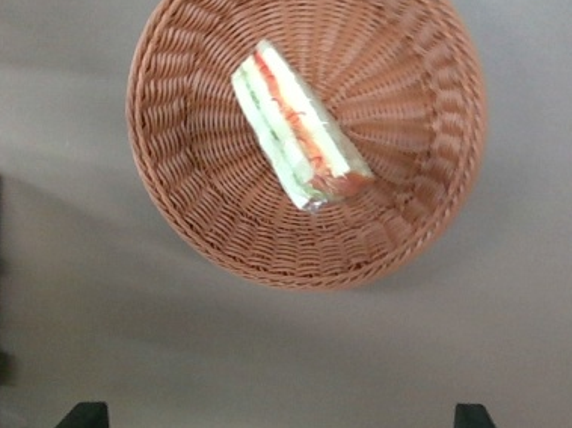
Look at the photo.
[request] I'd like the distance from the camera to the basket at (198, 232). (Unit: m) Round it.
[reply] It's about 0.53 m away.
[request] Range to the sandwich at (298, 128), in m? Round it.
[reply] It's roughly 0.44 m from the lens.
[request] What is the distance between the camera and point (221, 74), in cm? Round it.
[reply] That's 52 cm.
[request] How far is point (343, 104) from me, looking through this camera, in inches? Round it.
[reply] I'd say 20 in.
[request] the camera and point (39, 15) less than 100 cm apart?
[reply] yes
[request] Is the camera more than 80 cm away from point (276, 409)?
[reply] no
